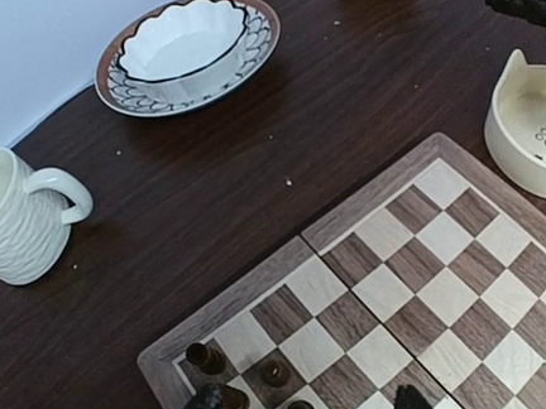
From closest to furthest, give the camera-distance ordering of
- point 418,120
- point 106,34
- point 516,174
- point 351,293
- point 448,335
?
point 448,335, point 351,293, point 516,174, point 418,120, point 106,34

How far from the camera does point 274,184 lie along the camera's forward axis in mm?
352

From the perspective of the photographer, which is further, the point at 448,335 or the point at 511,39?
the point at 511,39

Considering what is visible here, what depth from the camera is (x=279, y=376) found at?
0.233 m

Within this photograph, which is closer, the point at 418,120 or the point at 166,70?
the point at 418,120

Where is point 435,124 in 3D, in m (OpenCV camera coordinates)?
(0.144, -0.071, 0.355)

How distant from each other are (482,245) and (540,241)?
45 mm

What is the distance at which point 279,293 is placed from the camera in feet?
0.900

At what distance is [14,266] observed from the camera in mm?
317

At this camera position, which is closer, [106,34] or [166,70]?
[166,70]

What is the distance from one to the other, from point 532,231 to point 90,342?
0.341 meters

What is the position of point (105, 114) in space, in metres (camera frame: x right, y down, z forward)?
(-0.188, -0.098, 0.443)

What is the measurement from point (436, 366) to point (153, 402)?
192 mm

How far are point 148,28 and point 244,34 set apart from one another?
5.06 inches

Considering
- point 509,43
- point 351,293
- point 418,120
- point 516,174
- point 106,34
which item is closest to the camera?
point 351,293

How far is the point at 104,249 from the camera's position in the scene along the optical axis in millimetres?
349

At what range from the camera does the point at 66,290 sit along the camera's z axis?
0.334 meters

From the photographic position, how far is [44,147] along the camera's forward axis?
43.7 cm

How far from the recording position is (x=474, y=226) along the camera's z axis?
0.893 ft

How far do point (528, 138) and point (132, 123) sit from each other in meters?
0.385

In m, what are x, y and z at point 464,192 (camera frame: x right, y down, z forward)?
(0.139, -0.008, 0.287)

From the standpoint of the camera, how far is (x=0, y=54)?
1.318ft

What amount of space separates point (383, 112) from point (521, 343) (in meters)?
0.233
